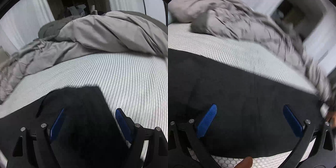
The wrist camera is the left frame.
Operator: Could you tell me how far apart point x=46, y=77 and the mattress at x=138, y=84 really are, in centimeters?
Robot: Approximately 37.5 cm
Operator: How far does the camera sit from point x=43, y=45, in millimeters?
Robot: Approximately 415 mm
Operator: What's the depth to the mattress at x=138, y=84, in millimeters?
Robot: Approximately 180 mm
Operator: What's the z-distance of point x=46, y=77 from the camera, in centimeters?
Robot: Approximately 35.9 cm
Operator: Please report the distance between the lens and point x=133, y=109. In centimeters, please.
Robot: Approximately 14.6 cm
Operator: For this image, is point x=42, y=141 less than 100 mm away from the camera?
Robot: Yep
